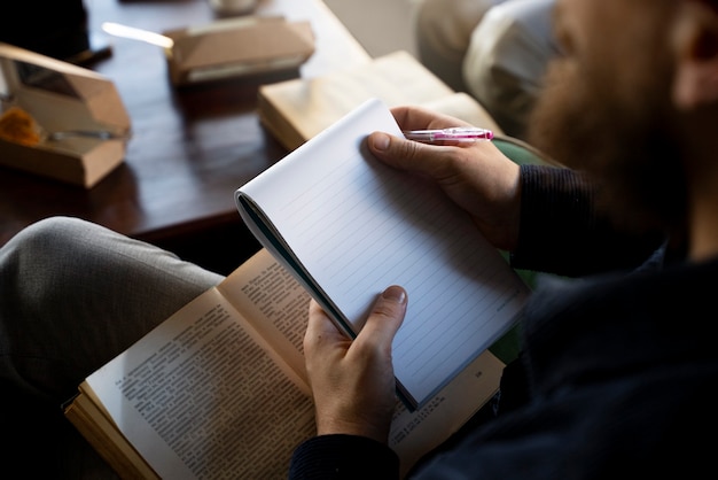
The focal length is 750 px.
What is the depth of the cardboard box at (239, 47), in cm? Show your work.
Edge pixels: (166, 58), (315, 36)
Physical size ≈ 23.5 cm
Size in the image = √((315 − 166)² + (58 − 36)²) = 151 px
Distance = focal length × physical size / size in the image = 750 × 23.5 / 151 = 116.7 cm
